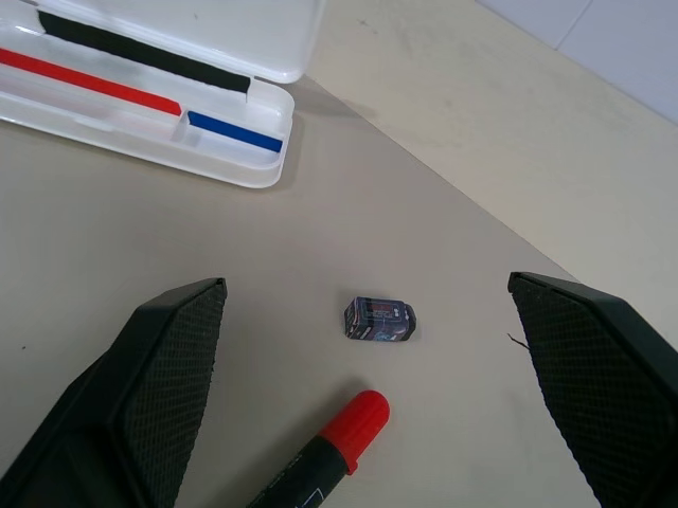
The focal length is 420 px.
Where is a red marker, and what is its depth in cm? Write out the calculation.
Pixel: (302, 486)
Opposite edges: (307, 444), (341, 478)
Size in the image = √((341 - 307)² + (478 - 444)²) = 48 px
Physical size ≈ 1.8 cm
Distance from the camera = focal length · physical size / size in the image = 420 · 1.8 / 48 = 15.8 cm
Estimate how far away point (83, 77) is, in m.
0.233
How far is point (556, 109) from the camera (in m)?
0.476
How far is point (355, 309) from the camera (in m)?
0.198
